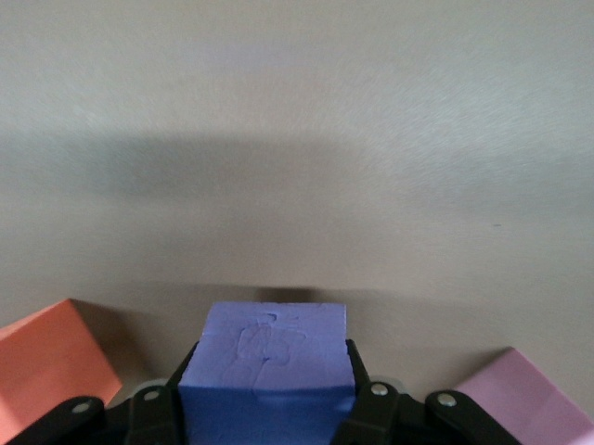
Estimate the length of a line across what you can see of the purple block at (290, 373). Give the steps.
True size ≈ 5.9 cm
Edges: (184, 372), (352, 374)
Apparent size = √((352 - 184)² + (374 - 372)²) = 168 px
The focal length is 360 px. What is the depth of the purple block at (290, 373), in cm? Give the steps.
Depth = focal length × true size / apparent size = 360 × 5.9 / 168 = 12.6 cm
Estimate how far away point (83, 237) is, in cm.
19.0
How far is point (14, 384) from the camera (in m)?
0.158
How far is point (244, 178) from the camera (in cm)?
17.9
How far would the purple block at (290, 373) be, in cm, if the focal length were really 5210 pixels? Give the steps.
Depth = focal length × true size / apparent size = 5210 × 5.9 / 168 = 183.0 cm
